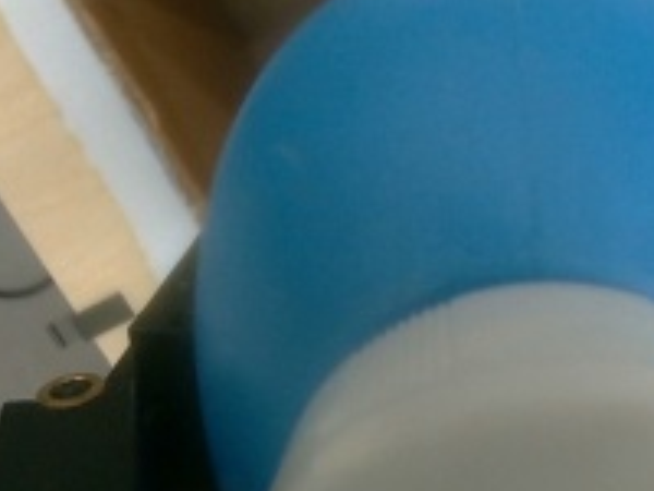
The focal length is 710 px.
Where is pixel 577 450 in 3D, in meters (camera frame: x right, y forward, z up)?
(0.019, 0.051, -0.015)

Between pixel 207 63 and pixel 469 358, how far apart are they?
0.31 m

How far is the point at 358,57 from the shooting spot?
8.3 centimetres

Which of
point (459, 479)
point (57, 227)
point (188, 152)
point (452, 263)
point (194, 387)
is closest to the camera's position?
point (459, 479)

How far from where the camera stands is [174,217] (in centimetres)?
46.1

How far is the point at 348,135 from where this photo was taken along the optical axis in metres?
0.08

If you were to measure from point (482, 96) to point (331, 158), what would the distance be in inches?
0.71

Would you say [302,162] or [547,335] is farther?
[302,162]

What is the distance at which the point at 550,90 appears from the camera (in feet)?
0.25

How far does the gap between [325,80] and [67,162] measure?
425mm

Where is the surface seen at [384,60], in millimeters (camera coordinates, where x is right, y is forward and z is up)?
(7, 82, 21)

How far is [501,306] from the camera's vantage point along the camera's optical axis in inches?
2.65

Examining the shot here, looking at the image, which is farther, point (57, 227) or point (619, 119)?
point (57, 227)

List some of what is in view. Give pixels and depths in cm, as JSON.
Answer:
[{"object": "open box", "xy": [178, 21], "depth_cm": 33.3}, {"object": "bottle", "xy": [524, 198], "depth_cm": 7.3}]

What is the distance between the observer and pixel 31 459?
0.08 metres

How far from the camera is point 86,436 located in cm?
8.0

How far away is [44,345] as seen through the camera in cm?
127.5
